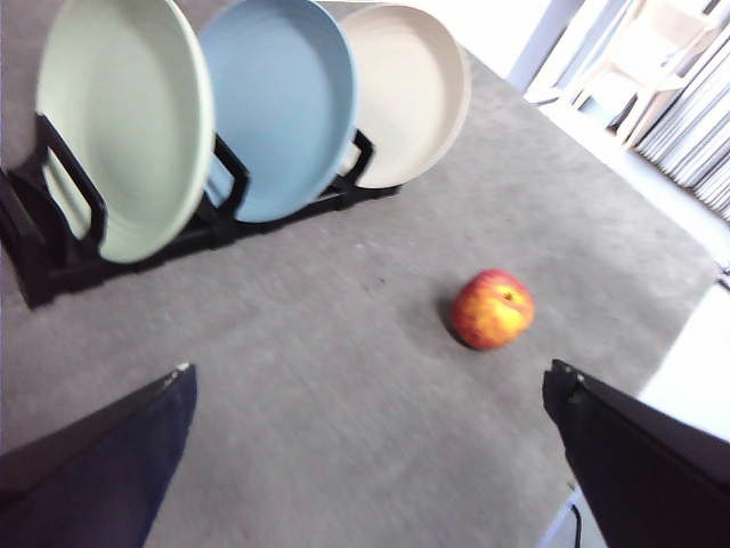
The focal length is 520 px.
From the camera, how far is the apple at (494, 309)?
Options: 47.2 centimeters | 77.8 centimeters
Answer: 47.2 centimeters
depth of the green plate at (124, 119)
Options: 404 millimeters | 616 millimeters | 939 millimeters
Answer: 404 millimeters
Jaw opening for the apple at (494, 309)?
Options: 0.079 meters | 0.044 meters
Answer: 0.079 meters
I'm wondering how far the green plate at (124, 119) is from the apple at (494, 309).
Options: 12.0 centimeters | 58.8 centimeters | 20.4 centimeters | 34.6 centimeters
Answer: 34.6 centimeters
